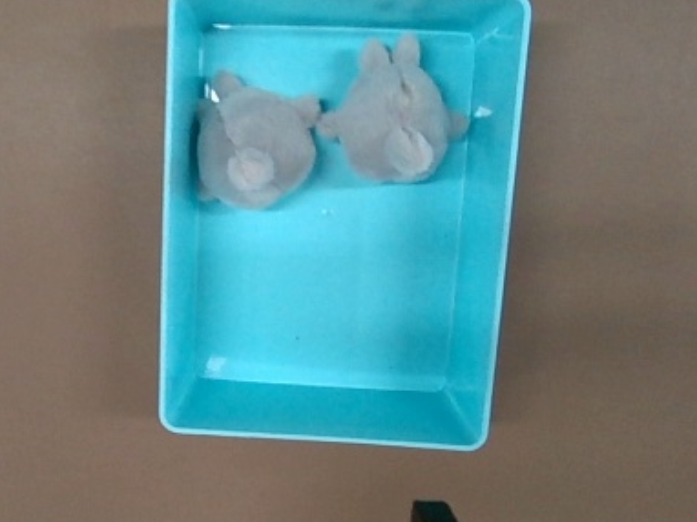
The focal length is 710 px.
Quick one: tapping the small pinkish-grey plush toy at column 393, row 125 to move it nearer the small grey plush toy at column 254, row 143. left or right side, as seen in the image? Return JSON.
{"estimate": "right"}

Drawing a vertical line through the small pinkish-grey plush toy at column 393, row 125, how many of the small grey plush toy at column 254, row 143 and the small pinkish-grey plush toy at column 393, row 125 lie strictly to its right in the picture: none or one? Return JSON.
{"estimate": "none"}

